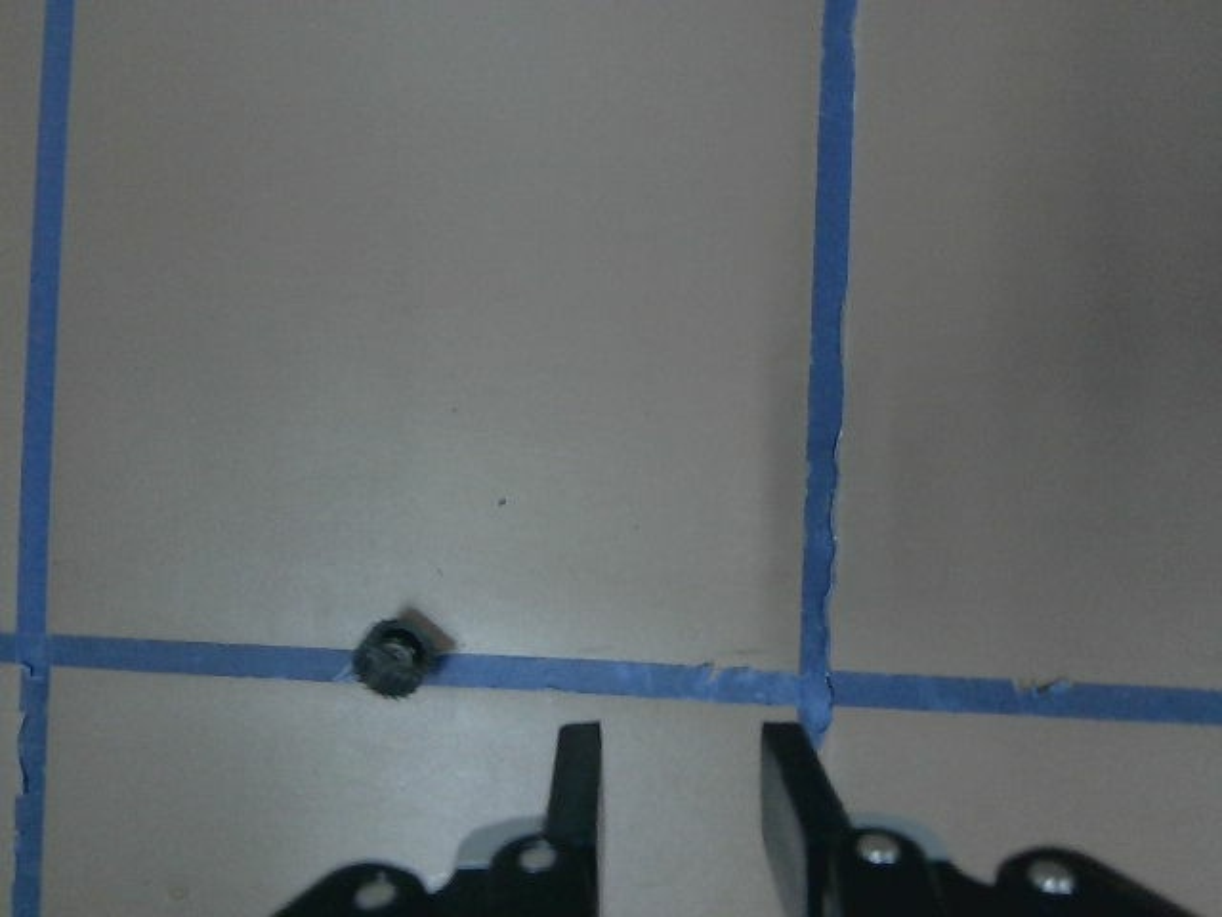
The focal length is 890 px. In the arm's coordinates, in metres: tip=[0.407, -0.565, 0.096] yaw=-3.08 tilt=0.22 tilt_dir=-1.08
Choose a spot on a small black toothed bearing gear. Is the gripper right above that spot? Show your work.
Small black toothed bearing gear: at (392, 660)
Going straight down, the gripper lands at: (689, 685)
Offset right in the picture ≈ -0.088 m
Offset up in the picture ≈ 0.009 m
Picture right, in the arm's axes = (cos(yaw), sin(yaw)) = (cos(-3.08), sin(-3.08)) = (-0.998, -0.062)
Picture up, in the arm's axes = (-sin(yaw), cos(yaw)) = (0.062, -0.998)
Move = offset right × picture right + offset up × picture up = -0.088 × (-0.998, -0.062) + 0.009 × (0.062, -0.998) = (0.088, -0.004) m
Target = tip + move = (0.407, -0.565) + (0.088, -0.004) = (0.495, -0.569) m
Distance to move = √(0.088² + (-0.004)²) = 0.088 m
Lined up (within 0.02 m)? 0.088 ≥ 0.02, so no
